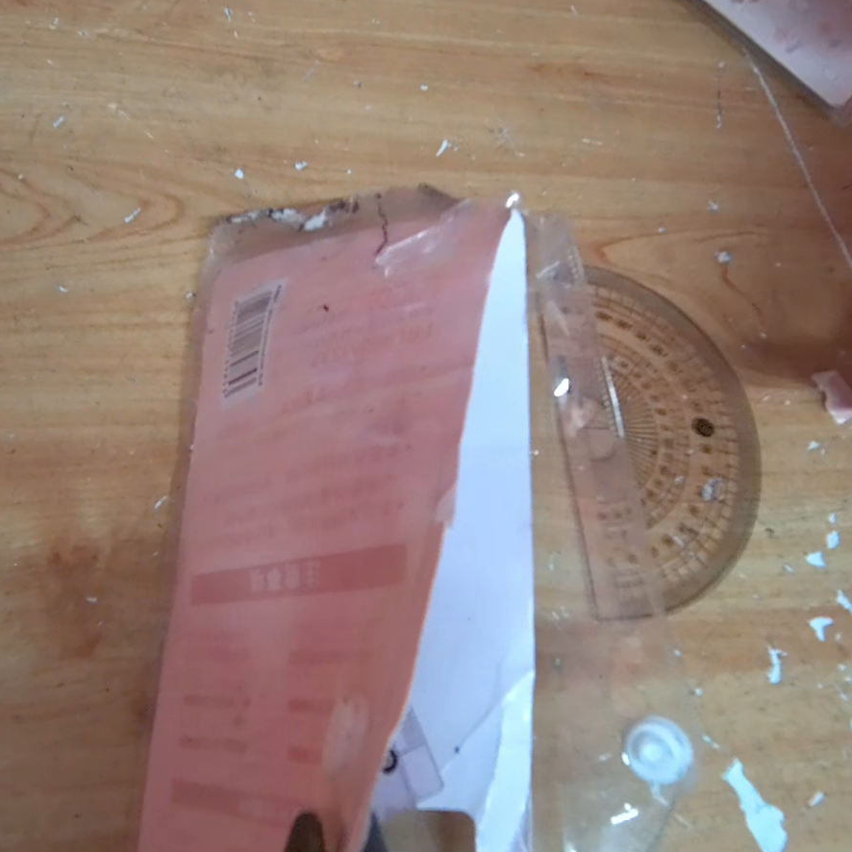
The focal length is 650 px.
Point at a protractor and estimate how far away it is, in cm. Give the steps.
Location: (683, 403)
Endpoints: (656, 292), (722, 576)
Span in pixels = sqrt((722 - 656)^2 + (576 - 292)^2) = 292 px
Real span ≈ 8.0 cm
Depth = focal length * real span / span in pixels = 650 * 8.0 / 292 = 17.8 cm
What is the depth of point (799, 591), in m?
0.170
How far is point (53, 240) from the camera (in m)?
0.174
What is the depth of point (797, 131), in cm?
22.4
